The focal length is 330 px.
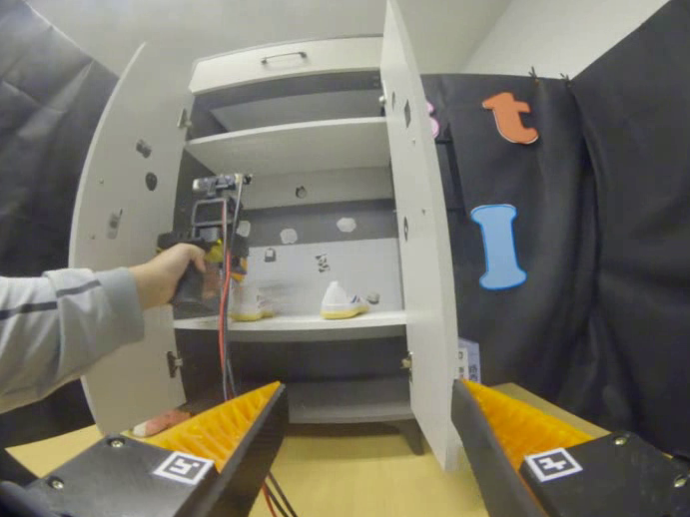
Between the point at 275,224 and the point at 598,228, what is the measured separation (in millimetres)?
1116

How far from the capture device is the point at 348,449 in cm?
58.3

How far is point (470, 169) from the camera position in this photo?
0.985 m

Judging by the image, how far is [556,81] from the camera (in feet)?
3.156

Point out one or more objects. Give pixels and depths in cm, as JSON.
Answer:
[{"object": "open shoe cabinet", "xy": [293, 188], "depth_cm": 81.8}, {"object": "pale wooden floor", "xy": [367, 497], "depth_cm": 38.8}]

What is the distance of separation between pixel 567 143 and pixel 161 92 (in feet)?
4.300

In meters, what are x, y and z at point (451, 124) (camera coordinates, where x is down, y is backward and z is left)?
(-0.553, -1.016, -0.379)

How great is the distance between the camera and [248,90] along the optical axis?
641 mm

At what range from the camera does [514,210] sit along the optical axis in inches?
37.34

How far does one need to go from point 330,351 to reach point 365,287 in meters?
0.228

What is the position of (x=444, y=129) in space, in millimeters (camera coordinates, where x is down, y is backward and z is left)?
(-527, -1019, -350)

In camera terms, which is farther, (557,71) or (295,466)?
(557,71)

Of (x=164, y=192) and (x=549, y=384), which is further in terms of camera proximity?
(x=549, y=384)

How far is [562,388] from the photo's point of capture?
0.890 meters

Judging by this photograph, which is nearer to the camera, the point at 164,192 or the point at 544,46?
the point at 164,192

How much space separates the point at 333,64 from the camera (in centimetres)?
59.1

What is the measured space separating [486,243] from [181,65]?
1.035 metres

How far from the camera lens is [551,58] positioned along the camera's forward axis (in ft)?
3.343
